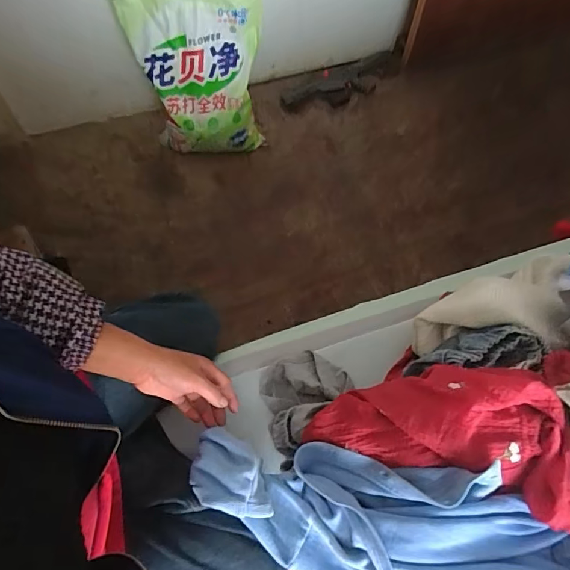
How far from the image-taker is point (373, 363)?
63.5 centimetres

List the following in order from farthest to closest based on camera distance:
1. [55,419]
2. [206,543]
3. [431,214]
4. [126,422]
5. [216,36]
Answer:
[431,214]
[216,36]
[126,422]
[206,543]
[55,419]

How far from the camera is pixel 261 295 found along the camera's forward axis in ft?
3.919

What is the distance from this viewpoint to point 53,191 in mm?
1320

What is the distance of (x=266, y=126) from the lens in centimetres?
148.1

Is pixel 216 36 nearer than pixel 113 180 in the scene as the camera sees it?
Yes

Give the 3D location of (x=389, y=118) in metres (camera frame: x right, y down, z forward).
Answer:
(0.333, -0.521, 1.456)

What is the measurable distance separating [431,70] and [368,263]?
2.252 feet

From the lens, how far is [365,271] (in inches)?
50.21

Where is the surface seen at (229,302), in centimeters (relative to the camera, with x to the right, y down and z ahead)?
(-15.1, 5.2, 118.6)

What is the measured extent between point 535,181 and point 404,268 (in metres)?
0.587

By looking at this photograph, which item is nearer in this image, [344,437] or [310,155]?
[344,437]

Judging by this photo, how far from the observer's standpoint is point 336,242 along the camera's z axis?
127.2cm

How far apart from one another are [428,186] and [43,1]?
3.778 ft

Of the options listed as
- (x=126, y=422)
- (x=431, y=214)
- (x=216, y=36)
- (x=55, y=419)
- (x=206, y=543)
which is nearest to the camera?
(x=55, y=419)

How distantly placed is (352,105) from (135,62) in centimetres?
67.0

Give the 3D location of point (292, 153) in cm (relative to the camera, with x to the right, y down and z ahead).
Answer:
(2.1, -38.3, 134.9)

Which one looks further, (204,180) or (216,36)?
(204,180)

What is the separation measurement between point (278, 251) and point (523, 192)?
86.7 cm

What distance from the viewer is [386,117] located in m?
1.464

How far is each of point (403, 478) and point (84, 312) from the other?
0.380 m

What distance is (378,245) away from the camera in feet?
4.268

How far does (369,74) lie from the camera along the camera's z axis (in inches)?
61.44
